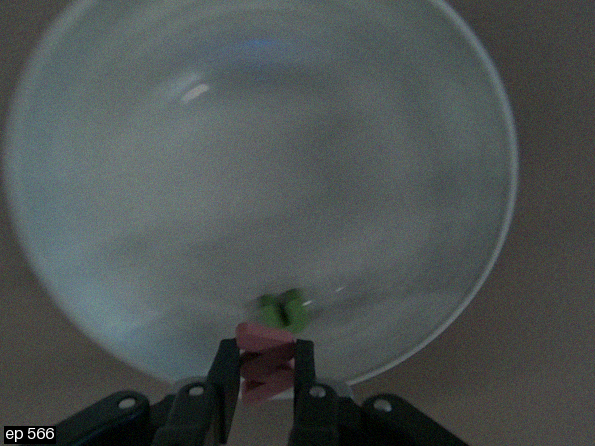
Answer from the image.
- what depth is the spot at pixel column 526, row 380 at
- Looks like 238mm.
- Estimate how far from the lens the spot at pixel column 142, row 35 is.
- Around 136mm.
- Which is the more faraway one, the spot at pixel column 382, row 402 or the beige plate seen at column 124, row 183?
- The beige plate seen at column 124, row 183.
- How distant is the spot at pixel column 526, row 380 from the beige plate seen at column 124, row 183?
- They're about 258mm apart.
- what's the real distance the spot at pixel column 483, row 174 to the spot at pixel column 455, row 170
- Around 11mm, point to point.
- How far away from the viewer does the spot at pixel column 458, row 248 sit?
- Roughly 174mm.
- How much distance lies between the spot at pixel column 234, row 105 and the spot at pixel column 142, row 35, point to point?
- ~40mm
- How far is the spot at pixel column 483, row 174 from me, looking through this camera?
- Depth: 156mm.
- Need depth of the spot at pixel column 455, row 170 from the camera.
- Maybe 161mm.
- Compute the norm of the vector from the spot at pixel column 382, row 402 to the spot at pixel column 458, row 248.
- roughly 91mm
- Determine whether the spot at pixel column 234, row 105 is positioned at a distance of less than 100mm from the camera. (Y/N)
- N
